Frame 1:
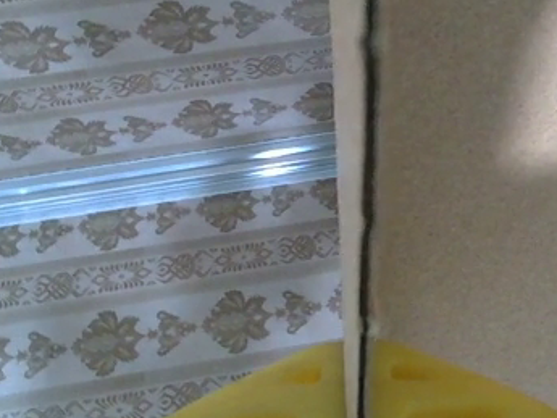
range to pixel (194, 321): 69.9 cm
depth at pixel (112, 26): 57.3 cm
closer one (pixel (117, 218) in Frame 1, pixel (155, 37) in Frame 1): pixel (155, 37) in Frame 1
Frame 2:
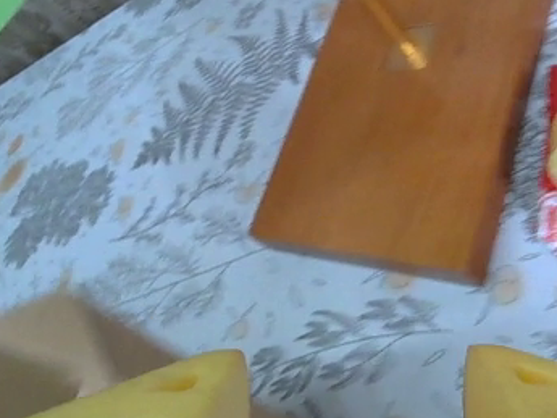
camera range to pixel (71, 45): 60.4 cm
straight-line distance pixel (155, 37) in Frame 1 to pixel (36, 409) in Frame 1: 38.5 cm
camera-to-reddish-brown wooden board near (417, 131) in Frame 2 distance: 27.1 cm
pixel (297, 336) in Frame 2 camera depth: 29.2 cm
